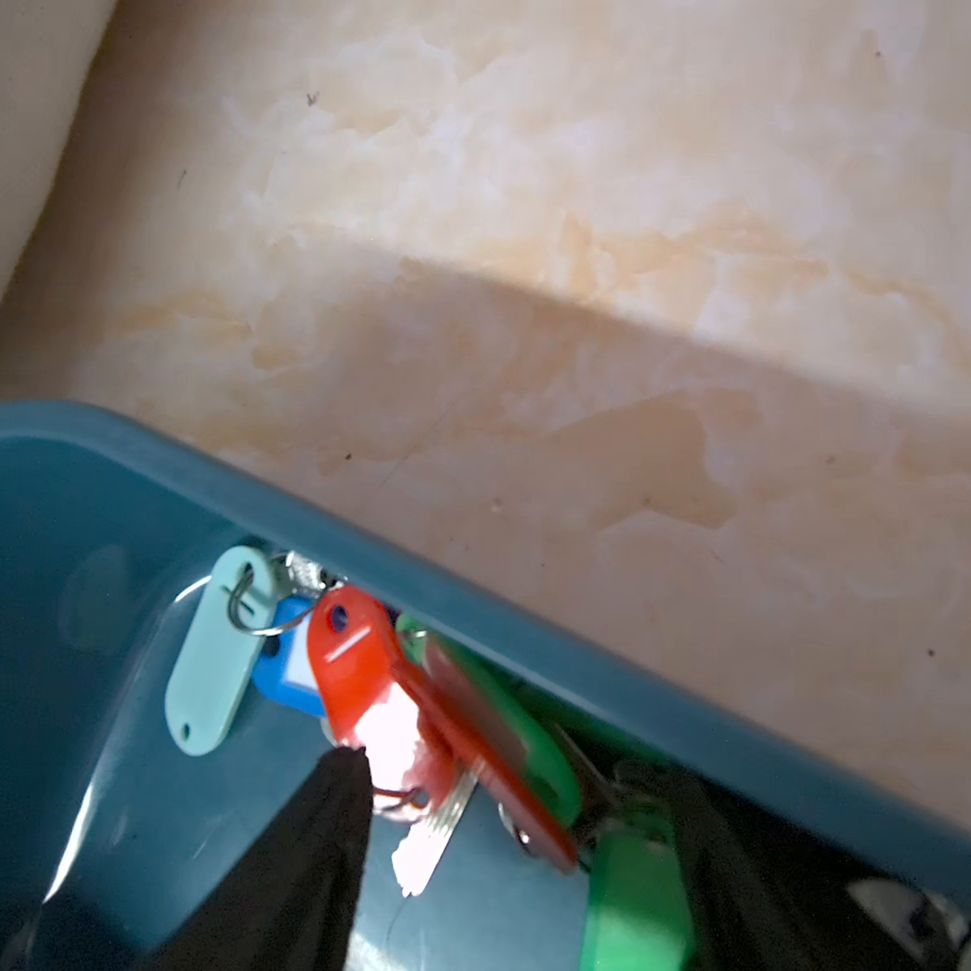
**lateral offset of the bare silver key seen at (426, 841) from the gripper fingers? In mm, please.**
20 mm to the left

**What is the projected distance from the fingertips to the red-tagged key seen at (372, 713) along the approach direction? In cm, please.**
1.6 cm

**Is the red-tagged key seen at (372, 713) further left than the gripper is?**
yep

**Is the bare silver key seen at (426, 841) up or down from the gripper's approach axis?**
down

